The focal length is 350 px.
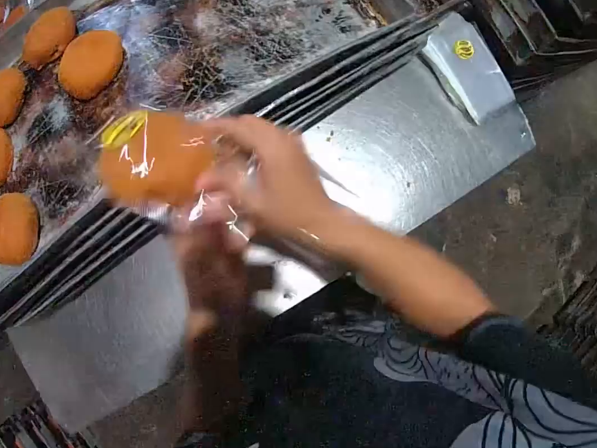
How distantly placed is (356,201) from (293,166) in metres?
0.341

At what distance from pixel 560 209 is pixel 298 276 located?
5.147 feet

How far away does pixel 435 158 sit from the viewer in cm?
58.7

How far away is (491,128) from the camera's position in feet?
1.962

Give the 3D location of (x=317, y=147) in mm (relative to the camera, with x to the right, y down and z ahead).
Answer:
(32, -131, 587)

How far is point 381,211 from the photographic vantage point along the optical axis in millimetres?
585

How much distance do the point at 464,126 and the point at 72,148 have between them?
0.655m

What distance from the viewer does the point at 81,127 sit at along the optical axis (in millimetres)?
381

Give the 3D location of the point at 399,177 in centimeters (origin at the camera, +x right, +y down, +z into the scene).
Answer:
(17.4, -8.3, 58.5)

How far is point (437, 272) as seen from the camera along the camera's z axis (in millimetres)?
321

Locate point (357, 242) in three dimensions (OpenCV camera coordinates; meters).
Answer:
(0.050, 0.016, 0.295)

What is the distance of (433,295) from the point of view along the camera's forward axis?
31.6cm

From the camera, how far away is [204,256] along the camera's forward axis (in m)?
0.263

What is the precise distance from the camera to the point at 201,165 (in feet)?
0.835

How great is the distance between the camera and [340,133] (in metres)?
0.587
